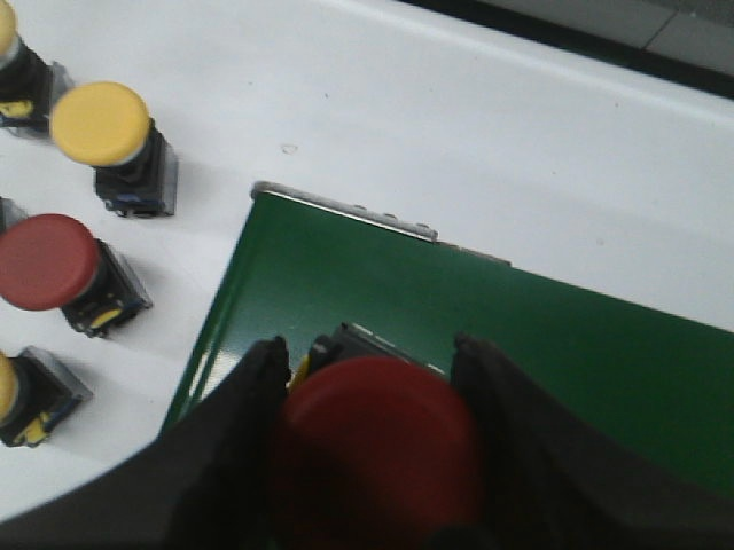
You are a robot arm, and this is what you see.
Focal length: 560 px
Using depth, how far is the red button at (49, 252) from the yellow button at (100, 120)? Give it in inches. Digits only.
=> 2.3
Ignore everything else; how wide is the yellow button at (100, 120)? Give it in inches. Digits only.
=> 1.5
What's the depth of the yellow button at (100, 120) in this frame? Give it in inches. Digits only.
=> 9.1
